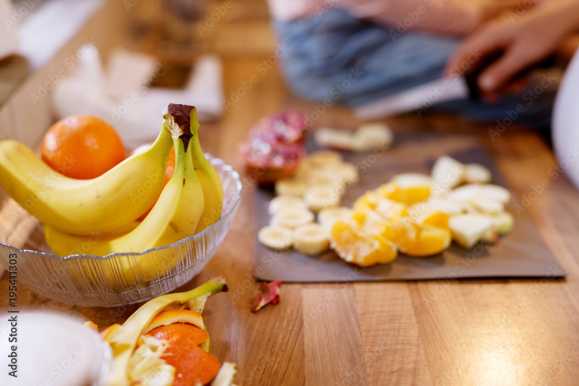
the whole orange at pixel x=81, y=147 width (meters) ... 0.07
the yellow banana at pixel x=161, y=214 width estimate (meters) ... 0.03
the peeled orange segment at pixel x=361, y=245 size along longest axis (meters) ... 0.07
